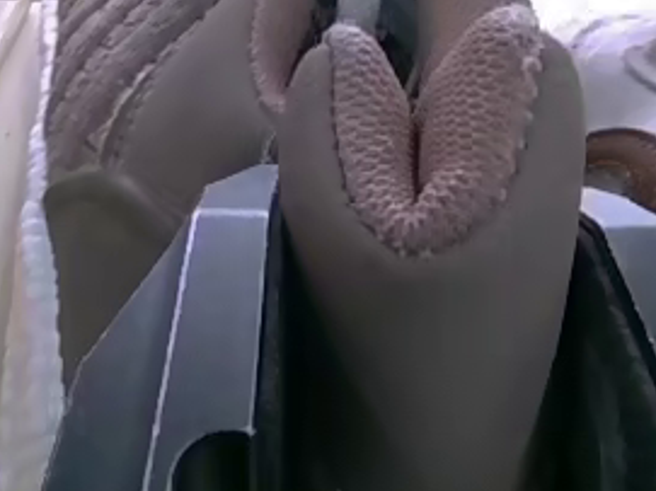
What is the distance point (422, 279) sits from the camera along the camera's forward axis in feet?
0.222

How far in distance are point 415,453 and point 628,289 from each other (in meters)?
0.020

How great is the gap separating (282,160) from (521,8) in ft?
0.079

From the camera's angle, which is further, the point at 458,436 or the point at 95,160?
the point at 95,160

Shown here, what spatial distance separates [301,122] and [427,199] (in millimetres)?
13

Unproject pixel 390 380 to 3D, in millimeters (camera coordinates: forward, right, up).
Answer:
(71, 4, -10)

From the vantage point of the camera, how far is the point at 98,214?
0.367ft

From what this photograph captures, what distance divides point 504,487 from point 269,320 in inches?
0.94

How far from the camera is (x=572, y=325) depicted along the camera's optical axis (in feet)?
0.246

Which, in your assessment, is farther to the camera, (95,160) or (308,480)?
(95,160)

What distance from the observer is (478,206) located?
68 mm

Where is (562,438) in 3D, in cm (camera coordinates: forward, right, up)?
(7.7, 1.8, -1.5)

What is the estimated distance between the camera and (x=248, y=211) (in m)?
0.076

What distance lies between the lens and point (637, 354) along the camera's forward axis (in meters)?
0.067

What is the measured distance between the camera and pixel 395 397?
0.071 metres

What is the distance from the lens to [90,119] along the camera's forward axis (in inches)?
4.67

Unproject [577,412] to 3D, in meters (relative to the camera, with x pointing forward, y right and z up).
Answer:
(0.074, 0.019, -0.012)

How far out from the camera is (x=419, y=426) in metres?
0.072
